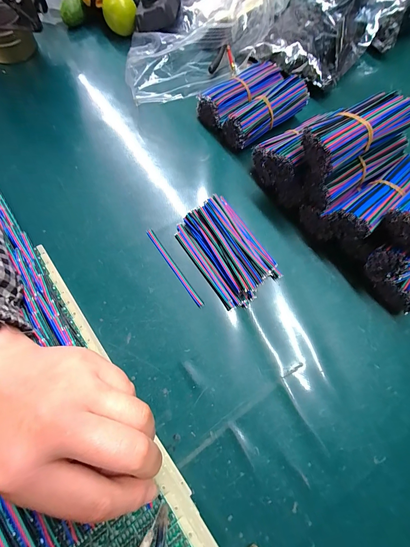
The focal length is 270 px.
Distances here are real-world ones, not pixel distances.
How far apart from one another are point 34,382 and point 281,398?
193 millimetres

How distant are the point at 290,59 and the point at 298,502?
0.477 meters

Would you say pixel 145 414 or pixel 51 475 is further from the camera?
pixel 145 414

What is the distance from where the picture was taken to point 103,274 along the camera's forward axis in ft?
0.869

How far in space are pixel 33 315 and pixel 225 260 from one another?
0.171m

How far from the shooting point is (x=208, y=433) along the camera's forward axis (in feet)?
0.743

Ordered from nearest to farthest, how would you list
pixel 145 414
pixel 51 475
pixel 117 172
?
1. pixel 51 475
2. pixel 145 414
3. pixel 117 172

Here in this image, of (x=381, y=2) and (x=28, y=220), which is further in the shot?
(x=381, y=2)

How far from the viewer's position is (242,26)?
1.087ft

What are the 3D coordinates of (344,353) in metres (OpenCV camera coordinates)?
(0.132, 0.076, 0.254)

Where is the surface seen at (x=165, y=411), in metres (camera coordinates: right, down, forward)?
(-0.035, 0.119, 0.231)

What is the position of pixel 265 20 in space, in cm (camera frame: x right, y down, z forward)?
(7.4, -31.0, 32.8)

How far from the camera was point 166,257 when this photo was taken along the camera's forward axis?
275mm

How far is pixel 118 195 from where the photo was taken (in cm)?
29.3

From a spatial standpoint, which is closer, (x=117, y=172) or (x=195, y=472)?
(x=195, y=472)

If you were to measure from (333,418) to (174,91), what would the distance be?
40.2cm

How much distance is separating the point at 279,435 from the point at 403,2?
0.531 m

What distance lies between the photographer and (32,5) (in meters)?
0.315

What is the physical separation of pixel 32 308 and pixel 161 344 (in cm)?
11.1

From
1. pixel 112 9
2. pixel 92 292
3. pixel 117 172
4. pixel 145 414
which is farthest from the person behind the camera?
pixel 112 9

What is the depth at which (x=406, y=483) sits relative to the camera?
0.223 metres

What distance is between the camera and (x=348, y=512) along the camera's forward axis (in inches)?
8.45

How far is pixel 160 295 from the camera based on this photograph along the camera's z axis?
263 millimetres
